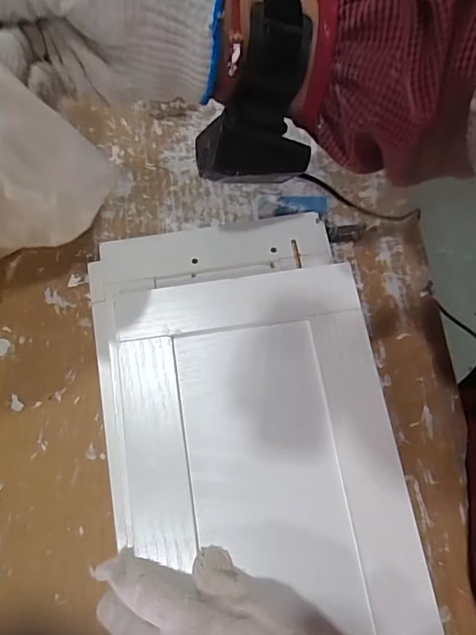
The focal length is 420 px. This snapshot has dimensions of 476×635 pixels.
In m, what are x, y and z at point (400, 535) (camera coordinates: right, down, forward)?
(0.102, 0.141, 0.249)

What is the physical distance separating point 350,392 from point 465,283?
4.005 ft

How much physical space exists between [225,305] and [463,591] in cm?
27.5

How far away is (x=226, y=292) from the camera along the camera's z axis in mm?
321

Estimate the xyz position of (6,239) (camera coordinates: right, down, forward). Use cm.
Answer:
(-17.2, -5.0, 31.9)

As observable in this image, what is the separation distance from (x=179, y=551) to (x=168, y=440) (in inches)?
2.89

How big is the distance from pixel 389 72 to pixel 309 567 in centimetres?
27.7

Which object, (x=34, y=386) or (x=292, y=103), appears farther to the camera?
(x=34, y=386)

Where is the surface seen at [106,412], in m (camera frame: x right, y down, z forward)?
(-0.102, 0.078, 0.309)

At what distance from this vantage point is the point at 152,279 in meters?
0.340

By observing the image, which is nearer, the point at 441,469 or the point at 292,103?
the point at 292,103

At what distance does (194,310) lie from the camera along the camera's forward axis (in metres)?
0.314

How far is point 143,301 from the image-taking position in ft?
1.031

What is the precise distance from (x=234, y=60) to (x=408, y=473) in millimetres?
298

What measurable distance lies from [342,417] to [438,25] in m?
0.215

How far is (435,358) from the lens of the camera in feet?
1.237

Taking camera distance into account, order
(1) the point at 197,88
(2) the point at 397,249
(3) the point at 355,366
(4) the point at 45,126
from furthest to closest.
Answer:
(2) the point at 397,249, (3) the point at 355,366, (1) the point at 197,88, (4) the point at 45,126

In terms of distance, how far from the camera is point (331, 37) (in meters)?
0.265

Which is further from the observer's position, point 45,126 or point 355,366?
point 355,366

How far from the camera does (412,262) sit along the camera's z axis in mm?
419

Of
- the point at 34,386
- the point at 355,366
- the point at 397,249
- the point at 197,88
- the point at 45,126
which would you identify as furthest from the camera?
the point at 397,249

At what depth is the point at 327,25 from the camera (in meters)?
0.265

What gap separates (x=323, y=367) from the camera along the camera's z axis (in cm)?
30.4
